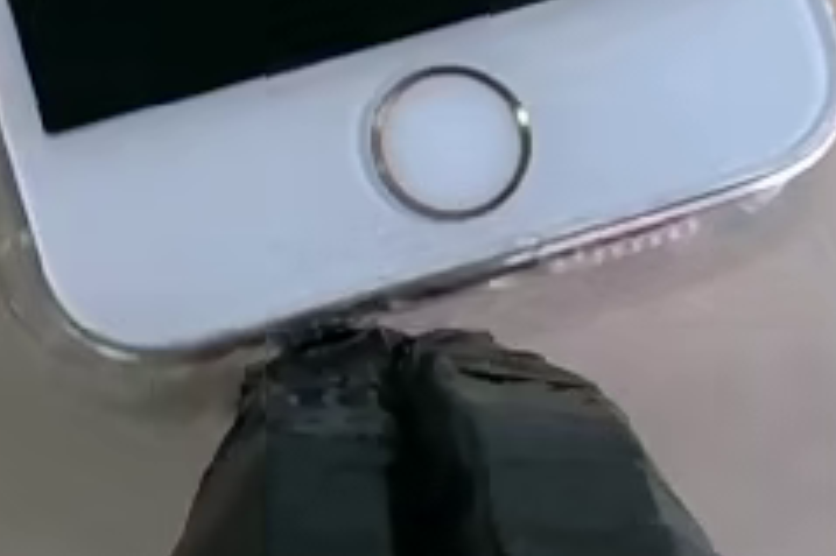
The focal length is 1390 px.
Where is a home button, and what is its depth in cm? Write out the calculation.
Position in the image: (452, 141)
Endpoints: (372, 143), (526, 143)
Apparent span = 526 - 372 = 154 px
Actual span ~ 1.1 cm
Depth = focal length * actual span / apparent span = 1390 * 1.1 / 154 = 9.9 cm
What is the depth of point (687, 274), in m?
0.11
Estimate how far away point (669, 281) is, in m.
0.11
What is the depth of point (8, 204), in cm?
9.5
